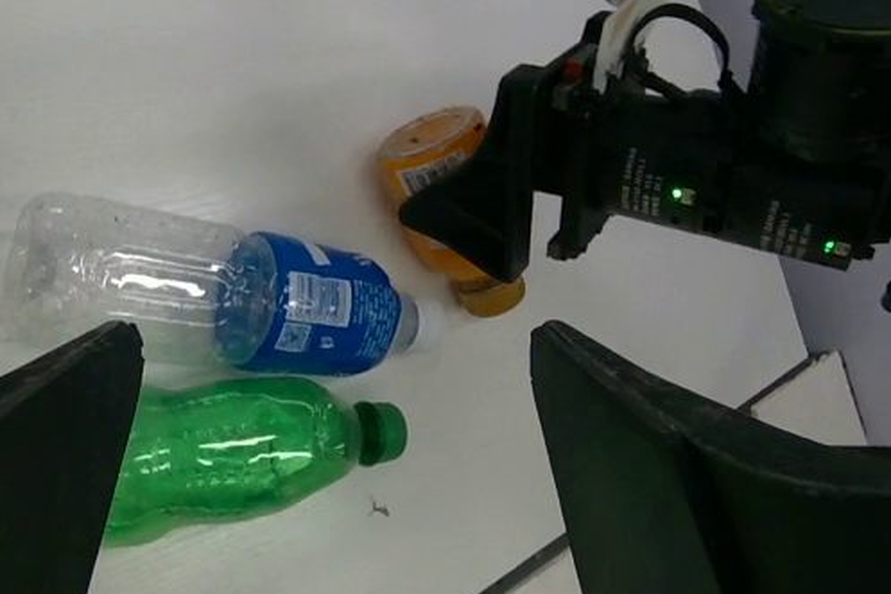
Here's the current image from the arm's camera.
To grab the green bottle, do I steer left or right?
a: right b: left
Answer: b: left
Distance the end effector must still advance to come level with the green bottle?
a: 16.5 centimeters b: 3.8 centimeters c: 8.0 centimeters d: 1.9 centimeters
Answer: b: 3.8 centimeters
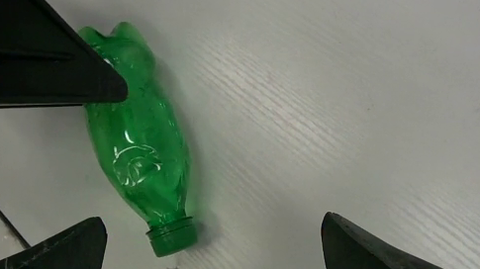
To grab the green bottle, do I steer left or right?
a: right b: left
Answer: b: left
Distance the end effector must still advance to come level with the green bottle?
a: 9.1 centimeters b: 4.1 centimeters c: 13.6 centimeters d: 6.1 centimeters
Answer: a: 9.1 centimeters
